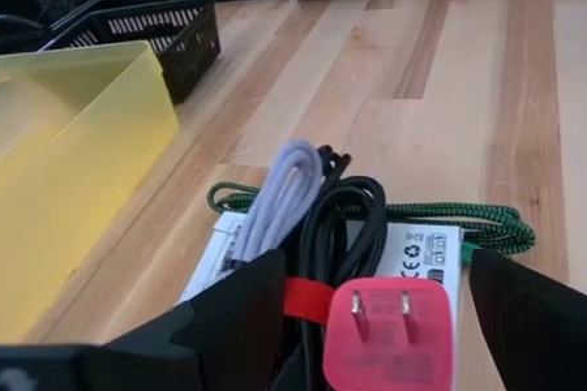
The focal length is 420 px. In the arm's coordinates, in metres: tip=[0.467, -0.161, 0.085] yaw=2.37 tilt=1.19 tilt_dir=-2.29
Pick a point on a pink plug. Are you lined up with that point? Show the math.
Pink plug: pixel (388, 339)
Where the gripper would land if lowered vertically: (387, 301)
Offset right in the image ≈ 0.000 m
Offset up in the image ≈ -0.011 m
Image right, in the arm's axes = (cos(yaw), sin(yaw)) = (cos(2.37), sin(2.37)) = (-0.717, 0.697)
Image up, in the arm's axes = (-sin(yaw), cos(yaw)) = (-0.697, -0.717)
Move = offset right * image right + offset up * image up = 0.000 * (-0.717, 0.697) + (-0.011) * (-0.697, -0.717) = (0.008, 0.008) m
Goal = tip + move = (0.467, -0.161) + (0.008, 0.008) = (0.475, -0.153) m
Length of the move = sqrt(0.008^2 + 0.008^2) = 0.011 m
Lined up (within 0.02 m)? 0.011 < 0.02, so yes
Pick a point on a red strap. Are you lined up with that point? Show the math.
Red strap: pixel (305, 299)
Where the gripper would land if lowered vertically: (387, 301)
Offset right in the image ≈ -0.027 m
Offset up in the image ≈ 0.012 m
Image right, in the arm's axes = (cos(yaw), sin(yaw)) = (cos(2.37), sin(2.37)) = (-0.717, 0.697)
Image up, in the arm's axes = (-sin(yaw), cos(yaw)) = (-0.697, -0.717)
Move = offset right * image right + offset up * image up = -0.027 * (-0.717, 0.697) + 0.012 * (-0.697, -0.717) = (0.011, -0.027) m
Goal = tip + move = (0.467, -0.161) + (0.011, -0.027) = (0.478, -0.188) m
Length of the move = sqrt(0.011^2 + (-0.027)^2) = 0.029 m
Lined up (within 0.02 m)? 0.029 >= 0.02, so no
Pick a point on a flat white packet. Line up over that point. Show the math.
Flat white packet: pixel (423, 250)
Where the gripper would land if lowered vertically: (387, 301)
Offset right in the image ≈ 0.016 m
Offset up in the image ≈ 0.048 m
Image right, in the arm's axes = (cos(yaw), sin(yaw)) = (cos(2.37), sin(2.37)) = (-0.717, 0.697)
Image up, in the arm's axes = (-sin(yaw), cos(yaw)) = (-0.697, -0.717)
Move = offset right * image right + offset up * image up = 0.016 * (-0.717, 0.697) + 0.048 * (-0.697, -0.717) = (-0.045, -0.023) m
Goal = tip + move = (0.467, -0.161) + (-0.045, -0.023) = (0.422, -0.184) m
Length of the move = sqrt((-0.045)^2 + (-0.023)^2) = 0.051 m
Already lined up (within 0.02 m)? 0.051 >= 0.02, so no
